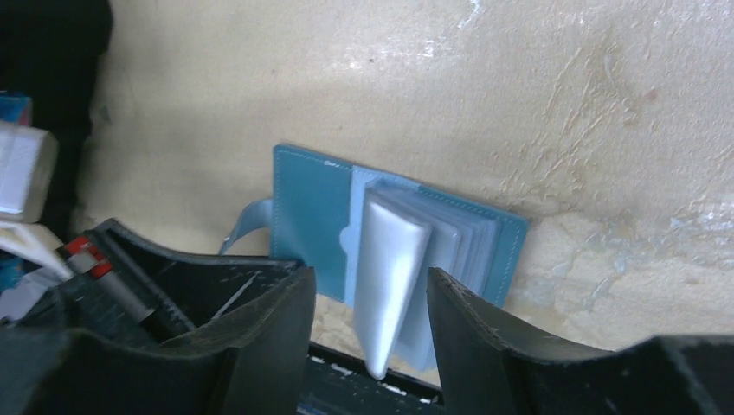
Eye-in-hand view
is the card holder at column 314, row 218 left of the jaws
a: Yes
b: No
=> a
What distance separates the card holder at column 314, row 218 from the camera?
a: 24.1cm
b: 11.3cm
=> a
